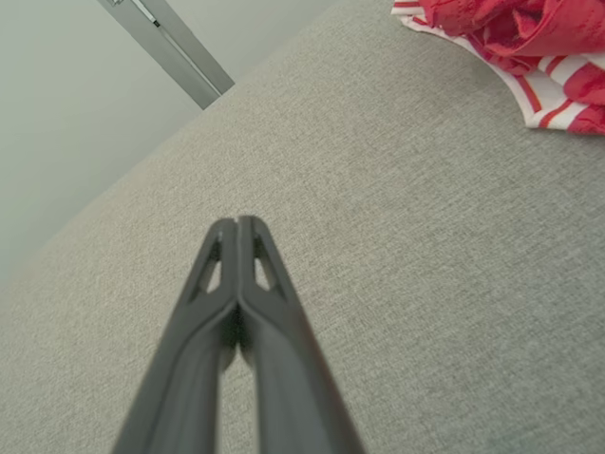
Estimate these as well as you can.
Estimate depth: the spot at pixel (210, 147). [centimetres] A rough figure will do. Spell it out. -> Thirty-nine centimetres.
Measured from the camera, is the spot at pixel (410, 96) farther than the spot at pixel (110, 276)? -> No.
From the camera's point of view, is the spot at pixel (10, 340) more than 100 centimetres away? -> No.
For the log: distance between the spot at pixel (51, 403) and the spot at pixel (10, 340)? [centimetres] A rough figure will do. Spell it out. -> Thirteen centimetres.
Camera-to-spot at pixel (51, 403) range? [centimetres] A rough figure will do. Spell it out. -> Thirty centimetres.
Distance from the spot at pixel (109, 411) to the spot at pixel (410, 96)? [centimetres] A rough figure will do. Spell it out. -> Twenty-five centimetres.
